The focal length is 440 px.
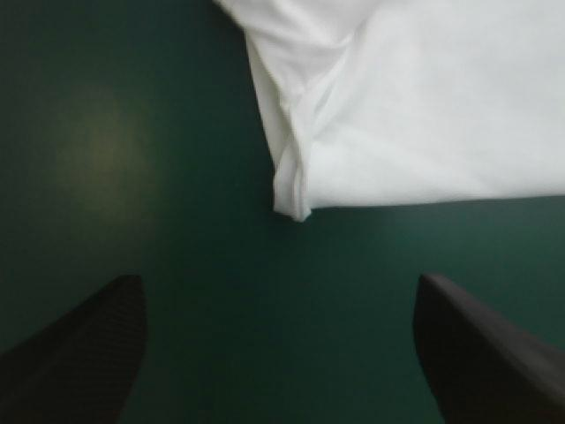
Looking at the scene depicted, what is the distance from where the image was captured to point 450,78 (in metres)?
0.19

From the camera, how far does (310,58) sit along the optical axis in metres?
0.19

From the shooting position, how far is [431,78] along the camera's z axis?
0.626 ft

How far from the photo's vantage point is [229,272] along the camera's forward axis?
0.666 feet

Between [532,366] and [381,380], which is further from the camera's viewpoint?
[381,380]

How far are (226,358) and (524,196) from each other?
155mm

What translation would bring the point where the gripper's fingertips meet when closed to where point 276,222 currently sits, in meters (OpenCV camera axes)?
(-0.003, -0.017, 0.079)

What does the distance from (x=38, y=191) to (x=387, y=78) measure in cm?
16.4

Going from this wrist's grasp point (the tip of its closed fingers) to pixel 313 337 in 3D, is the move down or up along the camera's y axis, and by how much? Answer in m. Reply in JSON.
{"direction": "down", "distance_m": 0.038}

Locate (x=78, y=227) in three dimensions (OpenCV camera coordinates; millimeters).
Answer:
(-92, 17, 201)

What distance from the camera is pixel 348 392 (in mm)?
211

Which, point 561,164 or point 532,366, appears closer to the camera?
point 532,366

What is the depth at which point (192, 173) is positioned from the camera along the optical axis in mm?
198

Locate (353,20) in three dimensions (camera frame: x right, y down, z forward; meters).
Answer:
(0.032, -0.073, 0.189)

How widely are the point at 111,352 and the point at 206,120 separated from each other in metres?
0.12

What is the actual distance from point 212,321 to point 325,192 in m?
0.08

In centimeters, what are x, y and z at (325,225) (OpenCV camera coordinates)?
(2.1, 1.6, 19.9)

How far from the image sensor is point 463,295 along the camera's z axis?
103mm

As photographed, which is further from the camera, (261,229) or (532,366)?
(261,229)

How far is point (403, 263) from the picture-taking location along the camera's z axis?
0.20 metres

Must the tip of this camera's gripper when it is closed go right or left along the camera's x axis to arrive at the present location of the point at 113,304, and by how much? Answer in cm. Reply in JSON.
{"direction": "left", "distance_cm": 3.9}

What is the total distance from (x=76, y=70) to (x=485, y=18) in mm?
178

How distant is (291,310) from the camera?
0.674 ft

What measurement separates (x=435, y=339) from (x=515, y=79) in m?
0.13

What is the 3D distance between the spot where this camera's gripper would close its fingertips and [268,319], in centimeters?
9.1
